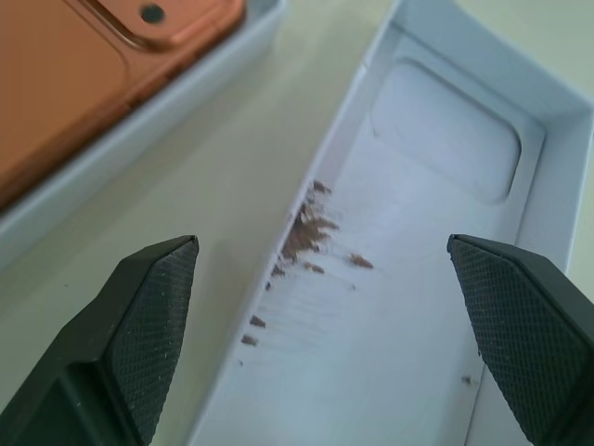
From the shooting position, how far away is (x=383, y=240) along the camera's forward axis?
14.6 cm

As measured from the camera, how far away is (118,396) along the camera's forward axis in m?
0.058

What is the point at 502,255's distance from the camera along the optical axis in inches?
3.08

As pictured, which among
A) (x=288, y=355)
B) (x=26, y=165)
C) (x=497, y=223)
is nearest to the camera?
(x=26, y=165)

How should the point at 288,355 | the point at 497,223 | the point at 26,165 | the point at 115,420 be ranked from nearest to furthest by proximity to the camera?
1. the point at 115,420
2. the point at 26,165
3. the point at 288,355
4. the point at 497,223

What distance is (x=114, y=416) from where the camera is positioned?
6.0cm

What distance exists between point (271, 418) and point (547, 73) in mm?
200

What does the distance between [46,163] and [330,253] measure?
0.094 metres

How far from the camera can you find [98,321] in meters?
0.061

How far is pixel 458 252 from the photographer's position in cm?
9.8

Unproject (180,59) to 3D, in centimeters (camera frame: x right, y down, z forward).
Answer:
(-3.5, -5.2, 11.5)

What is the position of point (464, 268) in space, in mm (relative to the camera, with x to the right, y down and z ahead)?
(45, 12, 95)

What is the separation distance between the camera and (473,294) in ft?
0.296

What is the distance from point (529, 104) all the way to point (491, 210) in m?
0.068

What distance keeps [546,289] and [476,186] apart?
114mm

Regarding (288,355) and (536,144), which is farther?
(536,144)

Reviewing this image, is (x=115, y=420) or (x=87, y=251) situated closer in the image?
(x=115, y=420)

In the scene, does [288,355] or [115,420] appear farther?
[288,355]

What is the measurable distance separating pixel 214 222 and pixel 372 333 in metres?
0.070

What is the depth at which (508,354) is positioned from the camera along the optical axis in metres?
0.076

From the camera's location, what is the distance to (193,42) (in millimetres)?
118

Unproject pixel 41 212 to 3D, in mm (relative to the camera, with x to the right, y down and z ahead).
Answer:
(-69, -3, 100)
